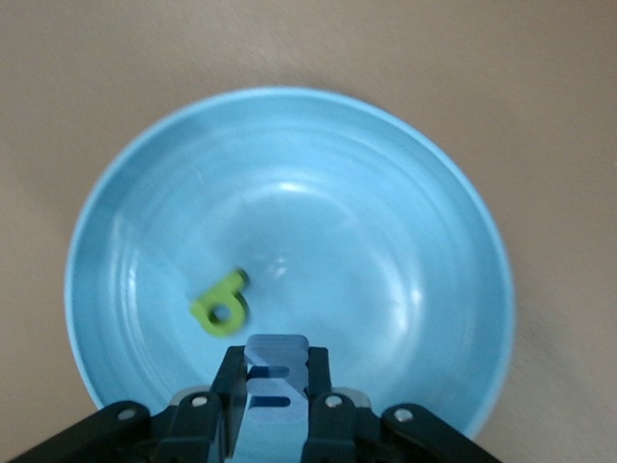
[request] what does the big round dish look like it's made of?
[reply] It looks like smooth, slightly shiny plastic.
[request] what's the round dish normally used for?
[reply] It's normally used for serving or holding food.
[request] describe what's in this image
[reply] A black gripper holds a pale bluish piece with two slots over a round blue dish that has a small green letter-shaped piece in it, all on a plain tan surface.
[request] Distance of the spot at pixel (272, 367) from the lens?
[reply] 0.143 m from the camera.
